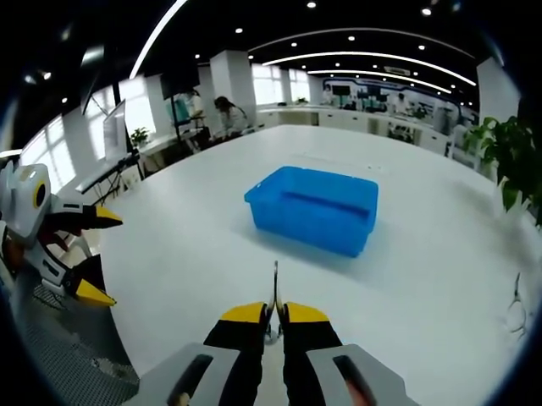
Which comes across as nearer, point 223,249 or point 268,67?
point 223,249

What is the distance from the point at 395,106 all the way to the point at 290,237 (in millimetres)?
5537

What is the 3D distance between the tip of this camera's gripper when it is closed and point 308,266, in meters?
0.082

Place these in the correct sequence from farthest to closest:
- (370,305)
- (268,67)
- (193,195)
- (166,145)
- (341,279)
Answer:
(268,67)
(166,145)
(193,195)
(341,279)
(370,305)

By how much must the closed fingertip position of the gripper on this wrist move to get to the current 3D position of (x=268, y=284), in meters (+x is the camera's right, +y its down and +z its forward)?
(-0.009, 0.012, 0.058)

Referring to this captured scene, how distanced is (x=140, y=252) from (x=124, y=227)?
137 millimetres

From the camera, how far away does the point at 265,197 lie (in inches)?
10.87

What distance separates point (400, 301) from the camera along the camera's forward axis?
5.48 inches

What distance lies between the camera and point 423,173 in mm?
379

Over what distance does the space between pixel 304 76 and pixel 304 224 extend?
273.94 inches

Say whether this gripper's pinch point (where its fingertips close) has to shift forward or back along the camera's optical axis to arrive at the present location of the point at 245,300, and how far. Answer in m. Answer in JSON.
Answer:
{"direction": "forward", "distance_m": 0.044}

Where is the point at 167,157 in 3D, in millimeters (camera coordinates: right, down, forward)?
(-1576, -878, 2224)

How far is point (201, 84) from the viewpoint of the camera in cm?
338.2

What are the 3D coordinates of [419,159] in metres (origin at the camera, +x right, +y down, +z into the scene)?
(0.550, -0.216, 0.479)

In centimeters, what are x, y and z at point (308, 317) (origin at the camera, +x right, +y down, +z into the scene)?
(1.8, 5.2, 8.0)

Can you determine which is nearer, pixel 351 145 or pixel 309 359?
pixel 309 359

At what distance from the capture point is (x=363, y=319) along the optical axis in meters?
0.136

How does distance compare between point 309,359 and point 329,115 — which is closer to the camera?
point 309,359

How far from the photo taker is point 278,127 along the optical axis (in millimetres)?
1009

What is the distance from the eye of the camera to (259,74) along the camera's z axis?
4.262 metres

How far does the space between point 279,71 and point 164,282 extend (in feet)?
22.082

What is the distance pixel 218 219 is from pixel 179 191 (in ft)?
0.641

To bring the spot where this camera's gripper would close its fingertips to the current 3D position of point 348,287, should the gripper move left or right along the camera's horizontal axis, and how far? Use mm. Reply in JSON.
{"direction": "right", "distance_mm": 76}

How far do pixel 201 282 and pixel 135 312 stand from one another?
103 mm

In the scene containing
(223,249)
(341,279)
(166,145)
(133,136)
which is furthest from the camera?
(133,136)

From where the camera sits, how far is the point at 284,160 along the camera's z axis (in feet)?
1.597

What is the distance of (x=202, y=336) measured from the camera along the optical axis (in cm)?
13.6
